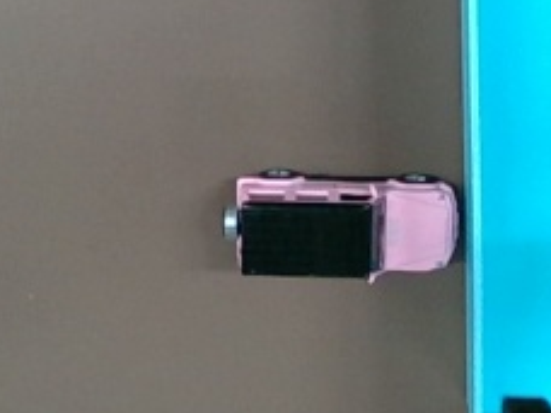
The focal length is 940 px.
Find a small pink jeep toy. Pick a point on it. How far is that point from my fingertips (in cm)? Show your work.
Where the fingertips would meet: pixel (234, 411), depth ≈ 16.4 cm
Small pink jeep toy: pixel (298, 225), depth ≈ 50.5 cm
Forward = object depth - fingertip depth = 50.5 - 16.4 = 34.1 cm
Right of the fingertips ≈ 1.2 cm
Down from the fingertips ≈ 2.4 cm
Straight-line distance = √(forward² + right² + down²) = √(34.1² + 1.2² + 2.4²) = 34.2 cm
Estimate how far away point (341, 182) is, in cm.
53.0
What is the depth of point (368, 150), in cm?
54.8
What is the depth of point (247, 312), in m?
0.564
